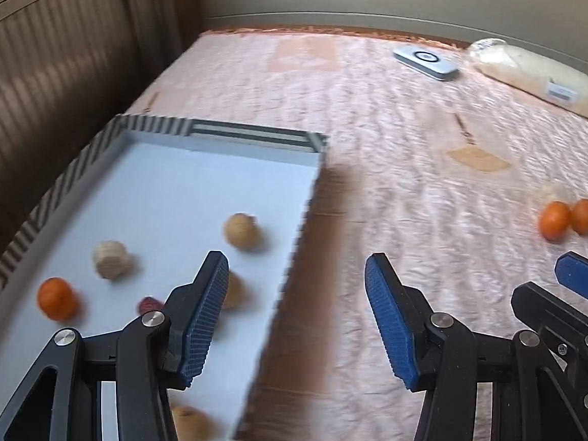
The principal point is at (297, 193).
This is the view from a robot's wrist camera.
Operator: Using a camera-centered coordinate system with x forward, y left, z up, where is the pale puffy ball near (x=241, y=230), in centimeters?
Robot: [20.3, 3.5, -3.0]
